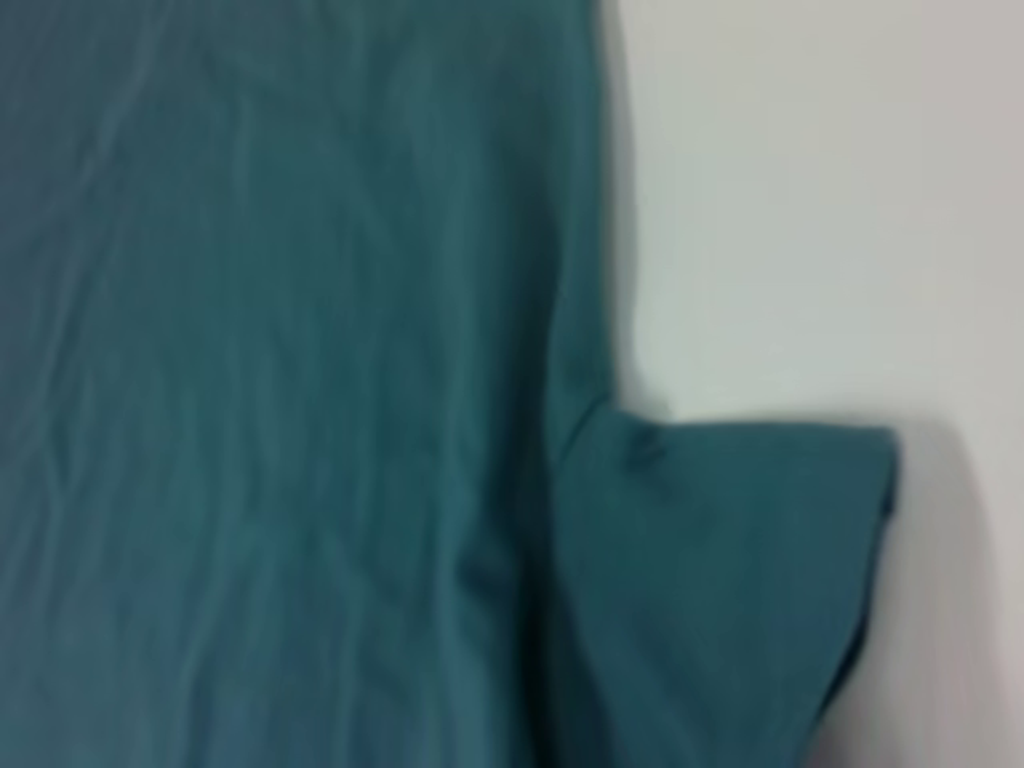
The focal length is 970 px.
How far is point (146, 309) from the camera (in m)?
0.389
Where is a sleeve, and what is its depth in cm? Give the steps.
Location: (716, 548)
Edges: (557, 580), (866, 608)
Size in the image = sqrt((866 - 557)^2 + (608 - 580)^2) = 310 px
Actual size: about 7.5 cm
Distance = focal length * actual size / size in the image = 970 * 7.5 / 310 = 23.5 cm
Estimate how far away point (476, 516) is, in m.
0.269
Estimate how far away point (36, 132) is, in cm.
49.3
